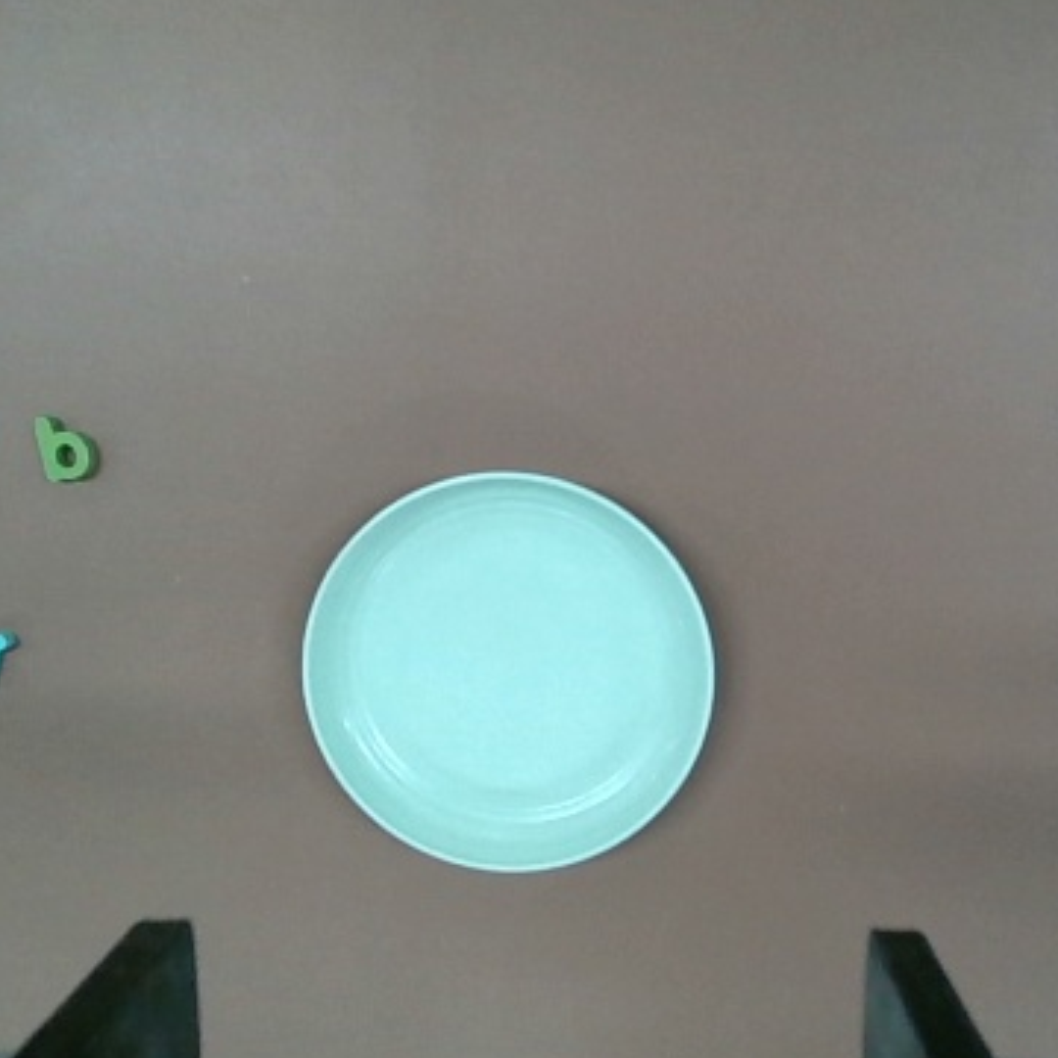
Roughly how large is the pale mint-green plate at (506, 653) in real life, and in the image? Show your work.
Real size ≈ 19.7 cm
Edges: (365, 528), (651, 815)
Size in the image = √((651 - 365)² + (815 - 528)²) = 405 px
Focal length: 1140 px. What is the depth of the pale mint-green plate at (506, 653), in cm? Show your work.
Distance = focal length · real size / size in the image = 1140 · 19.7 / 405 = 55.5 cm
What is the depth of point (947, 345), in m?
0.536
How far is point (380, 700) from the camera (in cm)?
57.2
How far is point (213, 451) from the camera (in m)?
0.562
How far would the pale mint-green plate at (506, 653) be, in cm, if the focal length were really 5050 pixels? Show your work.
Distance = focal length · real size / size in the image = 5050 · 19.7 / 405 = 245.6 cm
